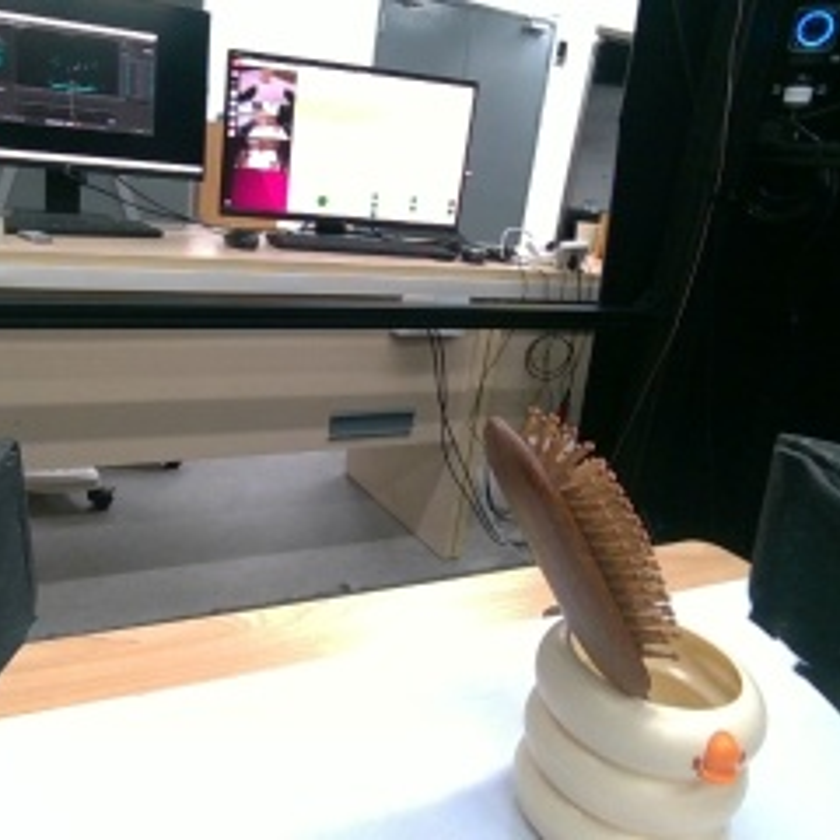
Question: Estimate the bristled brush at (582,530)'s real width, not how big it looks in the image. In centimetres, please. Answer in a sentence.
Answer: The bristled brush at (582,530) is roughly 4.3 centimetres across.

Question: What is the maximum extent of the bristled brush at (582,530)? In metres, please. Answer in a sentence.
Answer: In the real world, the longest dimension of the bristled brush at (582,530) is about 0.109 metres.

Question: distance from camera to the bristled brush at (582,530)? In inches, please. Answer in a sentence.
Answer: Relative to the camera, the bristled brush at (582,530) sits at a depth of 11.8 inches.

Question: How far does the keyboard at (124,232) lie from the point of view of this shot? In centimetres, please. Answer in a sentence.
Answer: The keyboard at (124,232) appears at a camera distance of 157.7 centimetres.

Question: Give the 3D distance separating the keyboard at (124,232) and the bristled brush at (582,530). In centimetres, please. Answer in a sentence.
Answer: The Euclidean distance from the keyboard at (124,232) to the bristled brush at (582,530) measures 143.5 centimetres.

